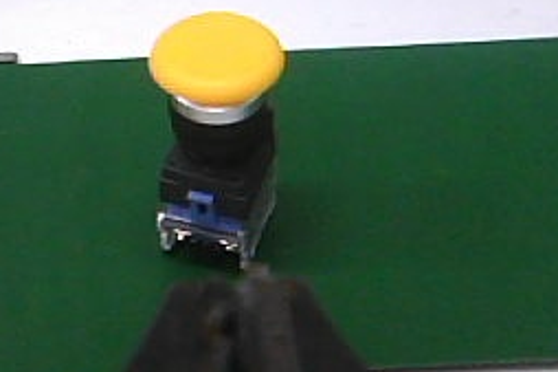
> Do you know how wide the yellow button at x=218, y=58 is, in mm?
Around 36 mm.
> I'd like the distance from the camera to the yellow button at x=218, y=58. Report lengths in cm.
Around 30.0 cm.
